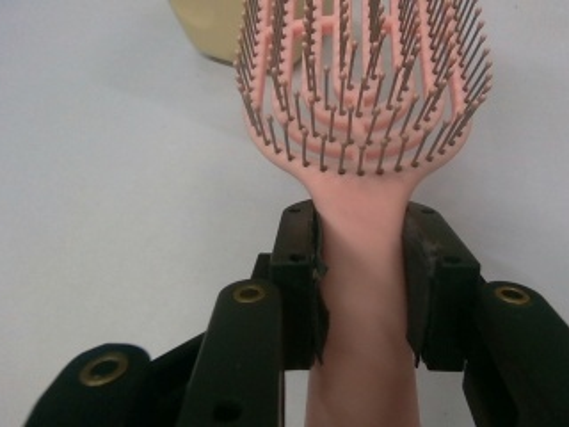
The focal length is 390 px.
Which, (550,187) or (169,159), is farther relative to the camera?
(169,159)

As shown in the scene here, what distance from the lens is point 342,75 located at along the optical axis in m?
0.093

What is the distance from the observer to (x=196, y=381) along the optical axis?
0.052 meters

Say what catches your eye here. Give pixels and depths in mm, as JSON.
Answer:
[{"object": "hairbrush handle", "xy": [361, 267], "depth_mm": 87}, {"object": "cup", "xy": [205, 27], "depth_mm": 223}]

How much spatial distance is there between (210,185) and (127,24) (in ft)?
0.567

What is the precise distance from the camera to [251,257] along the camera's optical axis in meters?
0.183

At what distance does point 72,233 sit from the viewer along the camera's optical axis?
0.699 ft

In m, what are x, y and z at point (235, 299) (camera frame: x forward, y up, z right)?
(0.070, -0.015, -0.009)

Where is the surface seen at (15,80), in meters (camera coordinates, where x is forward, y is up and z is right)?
(0.291, 0.094, -0.190)

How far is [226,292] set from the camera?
0.073m

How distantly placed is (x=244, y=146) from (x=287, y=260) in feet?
0.492

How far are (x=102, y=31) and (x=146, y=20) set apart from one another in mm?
35

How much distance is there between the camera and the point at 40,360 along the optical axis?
0.183 metres

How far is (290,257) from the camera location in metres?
0.076

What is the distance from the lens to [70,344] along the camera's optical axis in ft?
0.600

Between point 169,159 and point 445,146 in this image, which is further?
point 169,159

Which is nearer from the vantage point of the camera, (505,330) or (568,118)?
(505,330)

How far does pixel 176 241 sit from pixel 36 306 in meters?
0.073
